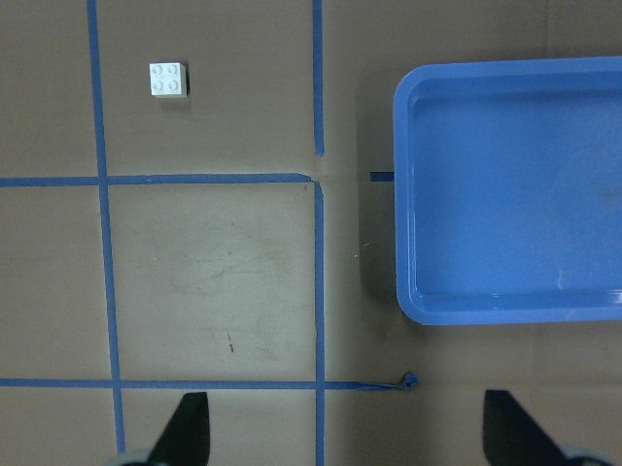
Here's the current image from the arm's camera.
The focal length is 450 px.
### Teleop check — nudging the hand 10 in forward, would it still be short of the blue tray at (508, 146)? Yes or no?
Yes.

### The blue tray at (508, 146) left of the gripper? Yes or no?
No.

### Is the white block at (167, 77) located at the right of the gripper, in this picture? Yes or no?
No.

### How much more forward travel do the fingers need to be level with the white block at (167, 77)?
0.332 m.

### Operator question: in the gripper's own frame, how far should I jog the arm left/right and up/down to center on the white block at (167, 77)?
Left by 0.167 m; up by 0.186 m.

